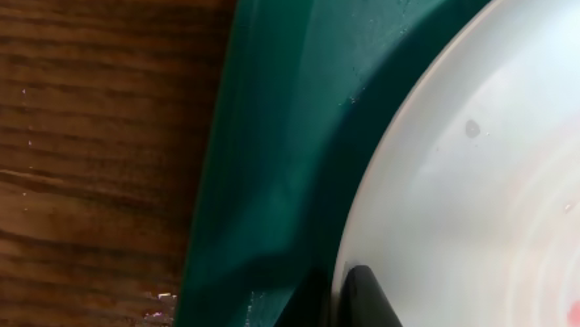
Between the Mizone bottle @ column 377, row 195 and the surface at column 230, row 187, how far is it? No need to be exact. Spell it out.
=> Not in this picture.
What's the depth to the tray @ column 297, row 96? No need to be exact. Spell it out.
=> Ten centimetres.
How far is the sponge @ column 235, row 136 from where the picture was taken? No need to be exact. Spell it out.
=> No sponge in this image.
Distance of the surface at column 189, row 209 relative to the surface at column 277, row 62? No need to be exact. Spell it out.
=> Four centimetres.
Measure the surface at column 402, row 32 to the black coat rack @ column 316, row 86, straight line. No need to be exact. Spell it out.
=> Can't see any black coat rack.
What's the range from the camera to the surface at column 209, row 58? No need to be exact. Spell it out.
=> Ten centimetres.
